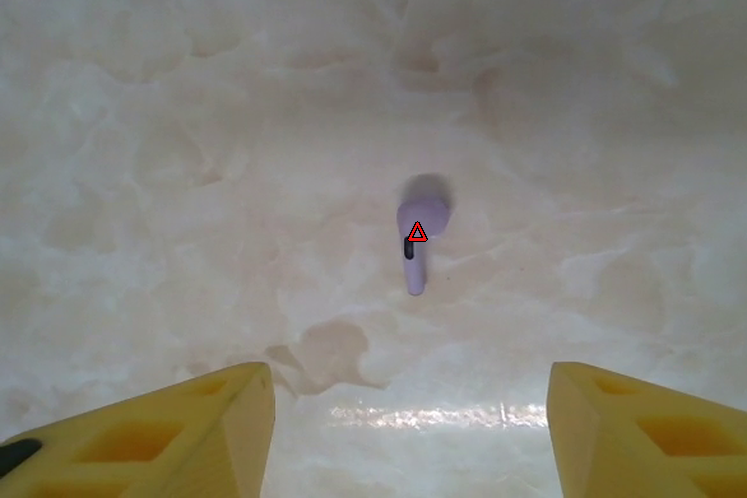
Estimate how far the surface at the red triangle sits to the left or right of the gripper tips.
Approximately 0.1 in right.

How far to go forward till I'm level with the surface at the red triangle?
About 2.6 in.

